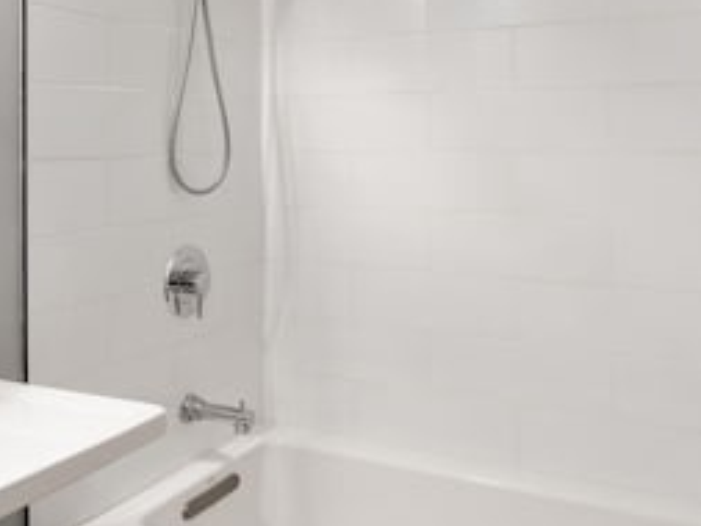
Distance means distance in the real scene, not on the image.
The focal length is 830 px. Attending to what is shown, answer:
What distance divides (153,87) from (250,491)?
3.59 ft

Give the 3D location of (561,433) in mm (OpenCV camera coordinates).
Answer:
(523, 410, 2180)

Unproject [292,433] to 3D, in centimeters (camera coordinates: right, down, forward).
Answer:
(-17, 47, 245)

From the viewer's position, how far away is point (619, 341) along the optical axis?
6.84 feet

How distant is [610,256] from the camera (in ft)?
6.76

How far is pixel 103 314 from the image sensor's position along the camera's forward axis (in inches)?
74.6

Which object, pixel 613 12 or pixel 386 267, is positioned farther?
pixel 386 267

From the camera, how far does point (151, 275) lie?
80.0 inches

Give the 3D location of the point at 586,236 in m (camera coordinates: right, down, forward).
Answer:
(0.58, -0.07, 2.08)

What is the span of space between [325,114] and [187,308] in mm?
674

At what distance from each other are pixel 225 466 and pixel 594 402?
0.94 meters

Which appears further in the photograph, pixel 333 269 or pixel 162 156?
pixel 333 269

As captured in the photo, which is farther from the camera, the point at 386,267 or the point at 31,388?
the point at 386,267

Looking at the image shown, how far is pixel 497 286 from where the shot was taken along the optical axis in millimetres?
2194

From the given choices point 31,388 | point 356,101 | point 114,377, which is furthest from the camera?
point 356,101

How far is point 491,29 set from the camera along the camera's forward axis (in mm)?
2092

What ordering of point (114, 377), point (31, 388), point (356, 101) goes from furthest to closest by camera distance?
point (356, 101) > point (114, 377) > point (31, 388)

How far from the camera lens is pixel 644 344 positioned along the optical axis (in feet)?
6.76

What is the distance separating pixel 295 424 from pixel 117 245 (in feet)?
2.83

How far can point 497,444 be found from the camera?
2.26 metres

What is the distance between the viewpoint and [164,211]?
207cm

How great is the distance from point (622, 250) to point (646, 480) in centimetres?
55

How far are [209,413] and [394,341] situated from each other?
53 cm
